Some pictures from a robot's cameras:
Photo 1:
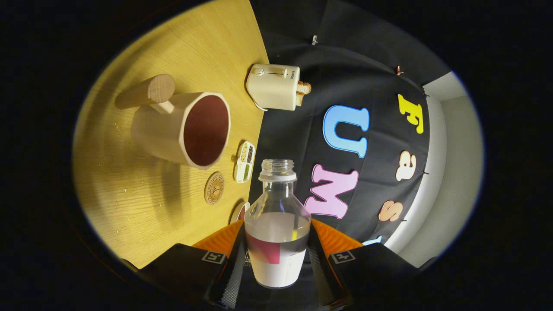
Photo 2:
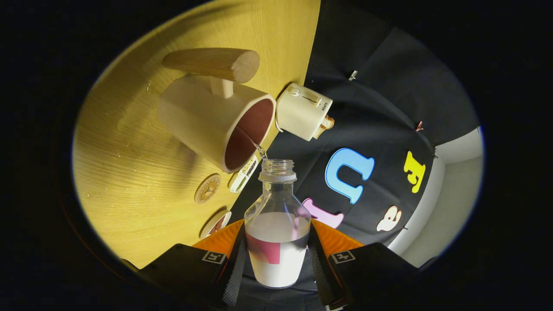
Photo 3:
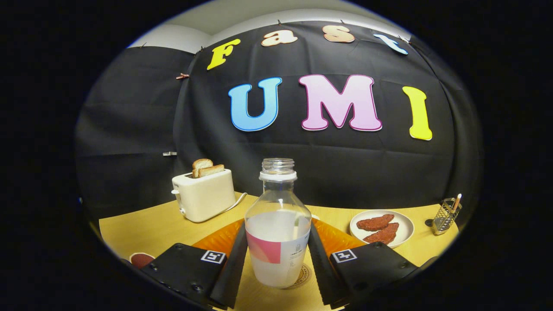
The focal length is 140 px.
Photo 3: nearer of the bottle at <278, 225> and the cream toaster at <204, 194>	bottle
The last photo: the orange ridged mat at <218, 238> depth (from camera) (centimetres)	9
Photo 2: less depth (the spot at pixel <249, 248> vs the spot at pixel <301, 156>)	spot at pixel <249, 248>
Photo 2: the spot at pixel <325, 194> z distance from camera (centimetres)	72
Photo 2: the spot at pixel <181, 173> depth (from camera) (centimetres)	19
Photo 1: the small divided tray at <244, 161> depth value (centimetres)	46
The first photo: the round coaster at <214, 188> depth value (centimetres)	31
